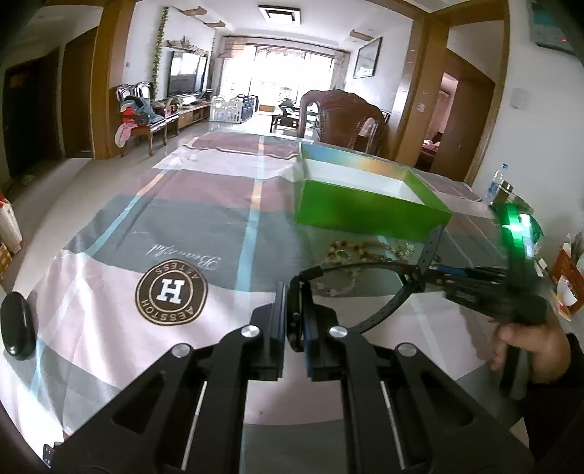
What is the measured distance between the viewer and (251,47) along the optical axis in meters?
4.267

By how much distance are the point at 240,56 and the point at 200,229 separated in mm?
6201

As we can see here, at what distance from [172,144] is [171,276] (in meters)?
3.311

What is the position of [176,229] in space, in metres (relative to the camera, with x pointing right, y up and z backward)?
(-0.156, 0.003, -0.274)

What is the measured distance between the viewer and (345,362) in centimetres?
6.1

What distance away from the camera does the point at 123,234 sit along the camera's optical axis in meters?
0.242

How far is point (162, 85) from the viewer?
110.99 inches

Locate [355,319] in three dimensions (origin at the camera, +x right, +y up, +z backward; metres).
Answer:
(0.066, -0.092, -0.216)

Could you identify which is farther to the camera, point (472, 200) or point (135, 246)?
point (472, 200)

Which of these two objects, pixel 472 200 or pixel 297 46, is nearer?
pixel 472 200

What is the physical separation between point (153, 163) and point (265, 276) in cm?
265.9

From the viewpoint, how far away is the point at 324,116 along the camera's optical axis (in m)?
1.021

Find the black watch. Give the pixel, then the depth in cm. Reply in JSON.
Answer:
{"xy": [364, 292], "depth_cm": 24.9}

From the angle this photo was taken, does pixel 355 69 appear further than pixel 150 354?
Yes

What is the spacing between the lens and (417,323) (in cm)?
21.8

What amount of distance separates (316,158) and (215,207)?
0.252 meters

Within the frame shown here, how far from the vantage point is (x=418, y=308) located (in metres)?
0.238

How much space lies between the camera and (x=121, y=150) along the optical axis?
7.323 feet
